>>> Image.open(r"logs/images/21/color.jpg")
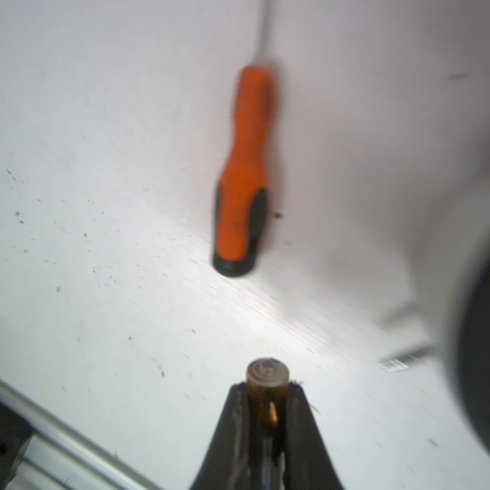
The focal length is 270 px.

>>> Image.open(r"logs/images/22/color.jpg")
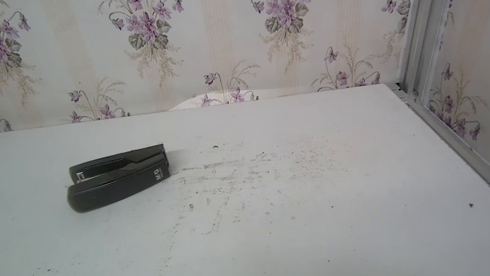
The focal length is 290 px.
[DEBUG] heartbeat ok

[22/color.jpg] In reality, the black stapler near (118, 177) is 5 cm wide.
